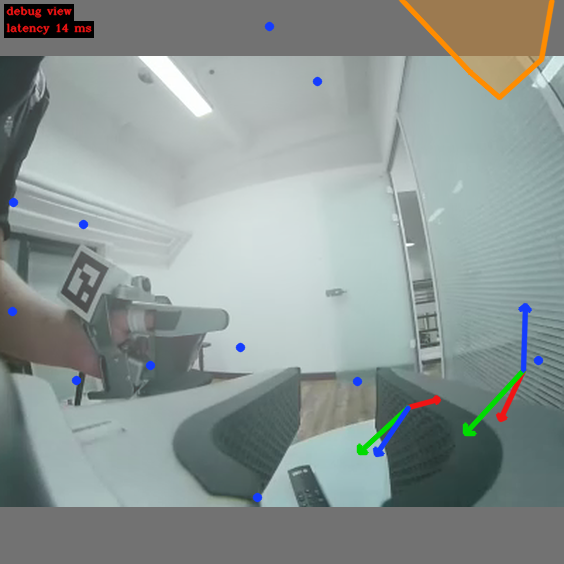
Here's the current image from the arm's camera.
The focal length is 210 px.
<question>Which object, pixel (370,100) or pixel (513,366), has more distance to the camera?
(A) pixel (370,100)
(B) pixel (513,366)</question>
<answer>(A) pixel (370,100)</answer>
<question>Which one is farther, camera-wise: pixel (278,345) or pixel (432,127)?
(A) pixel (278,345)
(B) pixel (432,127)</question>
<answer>(A) pixel (278,345)</answer>
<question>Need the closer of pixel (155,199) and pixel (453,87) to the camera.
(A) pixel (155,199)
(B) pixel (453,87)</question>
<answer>(B) pixel (453,87)</answer>
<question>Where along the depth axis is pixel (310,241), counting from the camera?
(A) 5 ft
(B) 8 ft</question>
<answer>(B) 8 ft</answer>
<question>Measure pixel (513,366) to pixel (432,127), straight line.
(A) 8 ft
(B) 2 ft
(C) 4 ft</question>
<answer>(C) 4 ft</answer>
